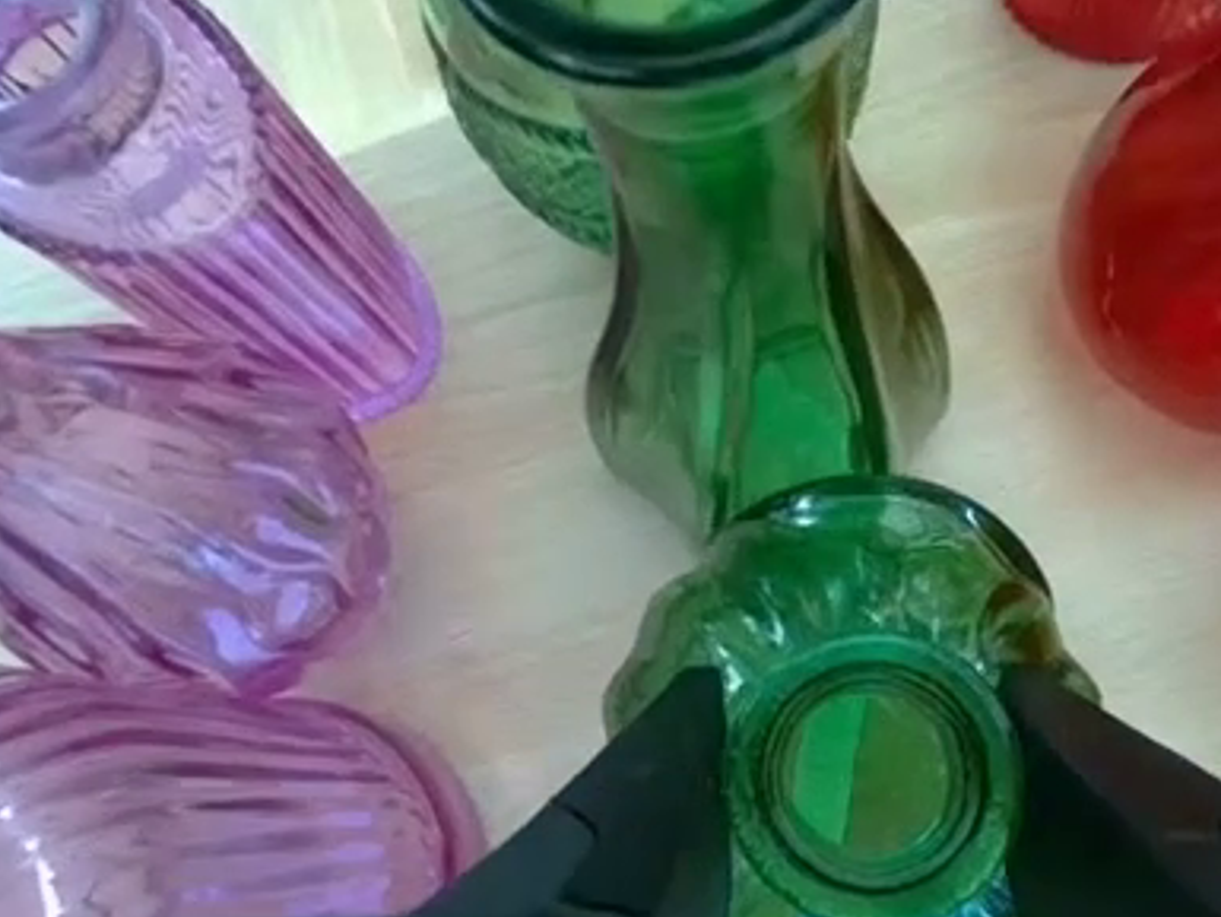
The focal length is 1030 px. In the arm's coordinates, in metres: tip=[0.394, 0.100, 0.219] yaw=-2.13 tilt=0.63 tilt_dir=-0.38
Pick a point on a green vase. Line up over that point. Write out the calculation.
Green vase: at (867, 778)
Where the gripper would land: (846, 727)
Gap right in the picture ≈ 0.002 m
Gap up in the picture ≈ -0.006 m
Picture right, in the arm's axes = (cos(yaw), sin(yaw)) = (cos(-2.13), sin(-2.13)) = (-0.531, -0.848)
Picture up, in the arm's axes = (-sin(yaw), cos(yaw)) = (0.848, -0.531)
Move = gap right × picture right + gap up × picture up = 0.002 × (-0.531, -0.848) + (-0.006) × (0.848, -0.531) = (-0.006, 0.001) m
New position = tip + move = (0.394, 0.100) + (-0.006, 0.001) = (0.388, 0.101) m
Distance to move = √((-0.006)² + 0.001²) = 0.006 m
Already lined up (within 0.02 m)? 0.006 < 0.02, so yes
